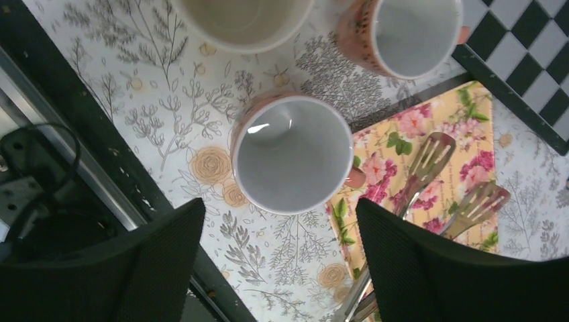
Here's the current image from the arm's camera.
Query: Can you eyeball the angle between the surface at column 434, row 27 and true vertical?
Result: ~16°
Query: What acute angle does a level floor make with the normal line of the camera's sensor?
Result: ~66°
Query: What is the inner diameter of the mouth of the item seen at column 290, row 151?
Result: ~0.072m
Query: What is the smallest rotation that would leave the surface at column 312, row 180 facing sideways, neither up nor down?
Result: ~11°
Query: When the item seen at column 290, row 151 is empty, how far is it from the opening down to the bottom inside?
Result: ~0.104m
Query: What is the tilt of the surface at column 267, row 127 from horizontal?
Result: ~5°
